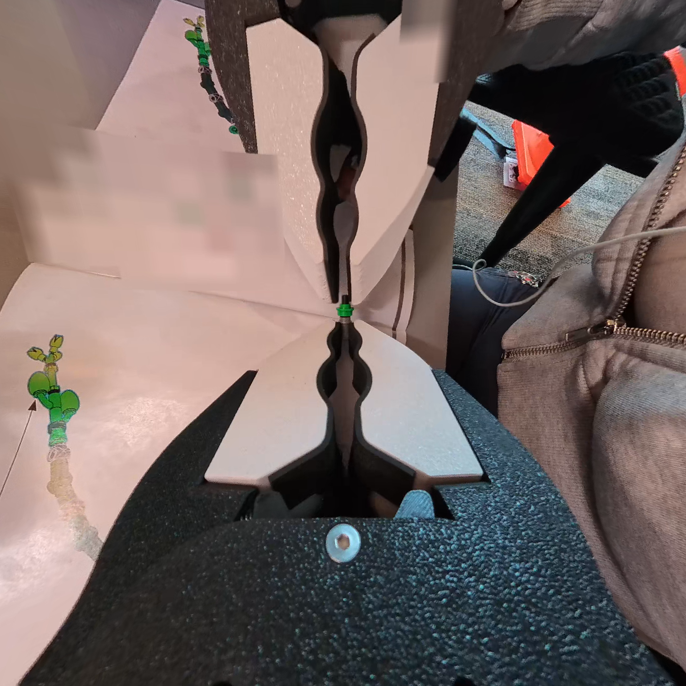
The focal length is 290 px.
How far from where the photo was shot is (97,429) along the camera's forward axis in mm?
116

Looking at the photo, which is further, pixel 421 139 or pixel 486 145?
pixel 486 145

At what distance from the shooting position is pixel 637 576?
0.405 feet

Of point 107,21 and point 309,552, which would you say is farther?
point 107,21

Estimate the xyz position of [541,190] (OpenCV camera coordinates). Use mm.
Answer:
(238, -183, 347)

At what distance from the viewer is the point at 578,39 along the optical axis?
16.3 cm

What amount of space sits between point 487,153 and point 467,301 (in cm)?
126.6

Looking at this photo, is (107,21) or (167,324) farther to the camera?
(107,21)

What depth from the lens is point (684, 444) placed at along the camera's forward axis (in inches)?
4.10

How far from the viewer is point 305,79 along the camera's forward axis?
0.094 m

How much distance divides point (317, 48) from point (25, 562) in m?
0.200

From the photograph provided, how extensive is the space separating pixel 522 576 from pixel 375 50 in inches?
5.33

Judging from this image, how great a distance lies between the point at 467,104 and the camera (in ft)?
4.183

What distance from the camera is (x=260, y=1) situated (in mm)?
90

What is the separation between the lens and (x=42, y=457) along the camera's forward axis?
0.110 metres

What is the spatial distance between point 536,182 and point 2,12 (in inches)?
18.20

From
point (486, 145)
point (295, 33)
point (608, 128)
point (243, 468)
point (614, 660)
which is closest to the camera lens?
point (614, 660)

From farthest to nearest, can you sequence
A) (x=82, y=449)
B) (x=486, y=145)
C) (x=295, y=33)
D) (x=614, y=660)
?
(x=486, y=145), (x=82, y=449), (x=295, y=33), (x=614, y=660)

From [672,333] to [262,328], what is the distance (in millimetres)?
181

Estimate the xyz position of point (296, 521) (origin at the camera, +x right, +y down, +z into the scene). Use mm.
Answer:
(-9, 33, 53)

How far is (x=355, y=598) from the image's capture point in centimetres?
4.3

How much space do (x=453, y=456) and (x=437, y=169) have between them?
0.549 feet

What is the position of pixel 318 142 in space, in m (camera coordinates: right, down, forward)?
(-0.009, -0.070, 0.101)
